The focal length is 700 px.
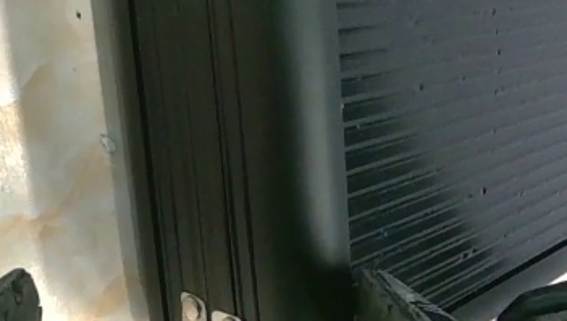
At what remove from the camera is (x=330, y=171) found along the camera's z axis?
144 mm

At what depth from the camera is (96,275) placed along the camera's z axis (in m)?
0.178

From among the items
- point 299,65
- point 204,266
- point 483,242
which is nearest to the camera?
point 299,65

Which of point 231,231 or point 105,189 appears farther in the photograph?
point 105,189

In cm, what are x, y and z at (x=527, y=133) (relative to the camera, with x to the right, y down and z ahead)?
(6.6, -0.7, 20.2)

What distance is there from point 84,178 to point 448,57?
9.3 centimetres

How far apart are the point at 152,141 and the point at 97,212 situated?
27 millimetres

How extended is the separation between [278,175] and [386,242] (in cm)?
3.4

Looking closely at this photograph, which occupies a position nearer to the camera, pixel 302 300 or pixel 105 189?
pixel 302 300

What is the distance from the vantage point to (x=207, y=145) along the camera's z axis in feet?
0.497

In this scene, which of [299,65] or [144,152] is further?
[144,152]

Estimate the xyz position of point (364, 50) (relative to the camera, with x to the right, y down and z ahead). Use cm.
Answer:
(1.6, -2.3, 15.0)

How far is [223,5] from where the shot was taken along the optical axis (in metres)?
0.141

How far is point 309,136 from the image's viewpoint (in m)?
0.141

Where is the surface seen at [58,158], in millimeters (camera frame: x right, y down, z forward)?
(-56, 0, 168)

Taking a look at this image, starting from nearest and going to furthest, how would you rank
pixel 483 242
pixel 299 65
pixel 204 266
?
pixel 299 65 → pixel 204 266 → pixel 483 242

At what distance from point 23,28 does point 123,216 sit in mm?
55

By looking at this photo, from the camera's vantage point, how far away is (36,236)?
165mm

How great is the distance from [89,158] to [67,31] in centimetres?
3.2

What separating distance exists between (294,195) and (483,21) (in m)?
0.074

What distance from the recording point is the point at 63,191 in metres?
0.170

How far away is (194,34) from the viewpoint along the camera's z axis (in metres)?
0.148

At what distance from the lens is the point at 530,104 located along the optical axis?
20.3 cm
